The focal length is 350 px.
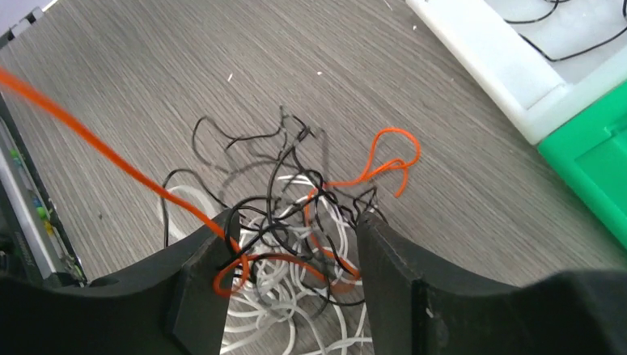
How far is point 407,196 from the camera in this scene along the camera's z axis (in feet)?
0.686

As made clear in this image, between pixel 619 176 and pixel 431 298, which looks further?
pixel 619 176

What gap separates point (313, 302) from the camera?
0.656 ft

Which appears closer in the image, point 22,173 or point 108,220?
point 108,220

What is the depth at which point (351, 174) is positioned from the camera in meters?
0.221

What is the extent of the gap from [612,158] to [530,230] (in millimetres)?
53

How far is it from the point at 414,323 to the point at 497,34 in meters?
0.170

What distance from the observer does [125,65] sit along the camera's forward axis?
29.4 cm

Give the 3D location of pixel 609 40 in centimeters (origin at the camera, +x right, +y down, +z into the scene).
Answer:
(17.3, -8.0, 20.8)

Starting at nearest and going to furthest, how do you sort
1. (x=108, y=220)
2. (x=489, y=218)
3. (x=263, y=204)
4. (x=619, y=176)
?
(x=619, y=176)
(x=489, y=218)
(x=263, y=204)
(x=108, y=220)

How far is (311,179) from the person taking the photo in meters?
0.225

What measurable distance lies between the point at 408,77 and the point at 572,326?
0.711 feet

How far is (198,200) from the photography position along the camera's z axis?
9.34 inches

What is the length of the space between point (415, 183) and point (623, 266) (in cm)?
10.7

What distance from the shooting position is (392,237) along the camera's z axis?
0.110 metres

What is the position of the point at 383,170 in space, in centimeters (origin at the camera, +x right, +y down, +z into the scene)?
(4.3, -0.5, 21.7)

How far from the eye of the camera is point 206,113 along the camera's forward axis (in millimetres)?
260

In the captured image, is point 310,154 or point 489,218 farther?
point 310,154

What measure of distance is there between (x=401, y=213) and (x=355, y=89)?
0.090 metres

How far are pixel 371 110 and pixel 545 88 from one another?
96mm

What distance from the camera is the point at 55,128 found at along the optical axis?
0.947 feet

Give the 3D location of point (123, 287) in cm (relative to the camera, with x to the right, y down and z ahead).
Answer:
(-3.7, 2.1, 6.6)

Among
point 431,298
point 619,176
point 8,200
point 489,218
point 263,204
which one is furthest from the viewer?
point 8,200
